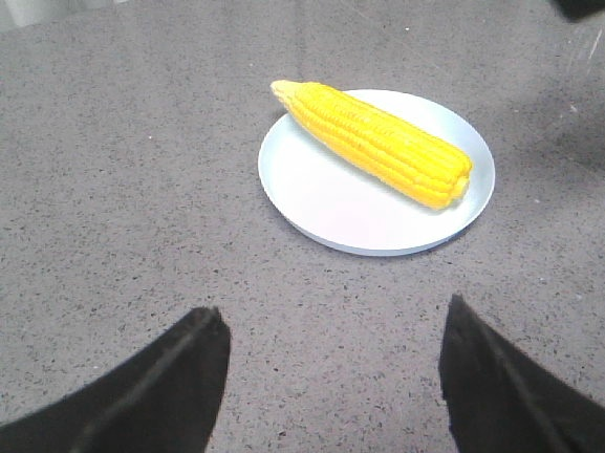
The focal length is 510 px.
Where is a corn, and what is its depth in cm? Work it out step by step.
Position in the image: (411, 159)
Edge pixels: (354, 165), (381, 110)
Apparent size = √((381 − 354)² + (165 − 110)²) = 61 px
Actual size ≈ 4.5 cm
Distance = focal length × actual size ÷ apparent size = 510 × 4.5 ÷ 61 = 37.6 cm
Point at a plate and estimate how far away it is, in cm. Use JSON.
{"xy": [339, 205], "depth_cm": 38.8}
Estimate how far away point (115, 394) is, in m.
0.08
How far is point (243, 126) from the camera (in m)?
0.45
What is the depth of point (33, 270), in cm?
35.0
